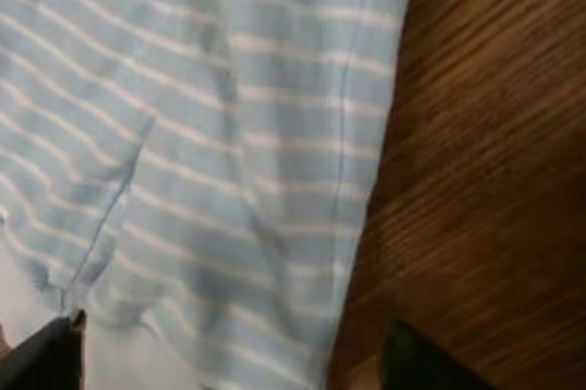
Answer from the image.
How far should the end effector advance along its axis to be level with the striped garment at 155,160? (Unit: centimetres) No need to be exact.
4
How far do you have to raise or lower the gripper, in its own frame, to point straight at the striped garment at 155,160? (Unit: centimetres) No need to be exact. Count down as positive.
-2
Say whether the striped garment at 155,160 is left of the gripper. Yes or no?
yes
